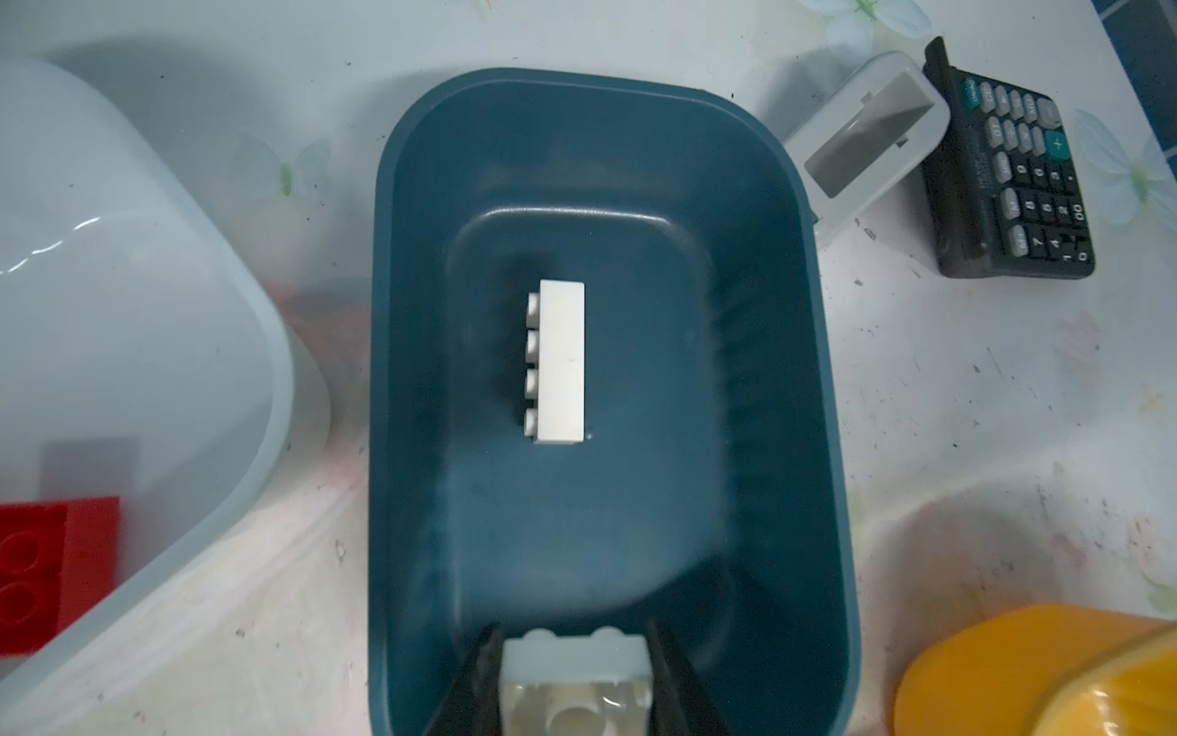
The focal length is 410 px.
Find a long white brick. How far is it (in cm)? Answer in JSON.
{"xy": [561, 360], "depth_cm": 17.1}
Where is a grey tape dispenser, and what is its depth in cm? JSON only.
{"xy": [872, 140], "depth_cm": 21.9}
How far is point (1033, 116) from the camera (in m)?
0.262
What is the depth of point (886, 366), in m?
0.247
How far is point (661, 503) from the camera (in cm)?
20.3
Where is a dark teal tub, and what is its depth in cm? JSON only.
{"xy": [764, 383], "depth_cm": 18.3}
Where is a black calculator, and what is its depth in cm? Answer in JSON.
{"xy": [1013, 171], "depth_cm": 25.0}
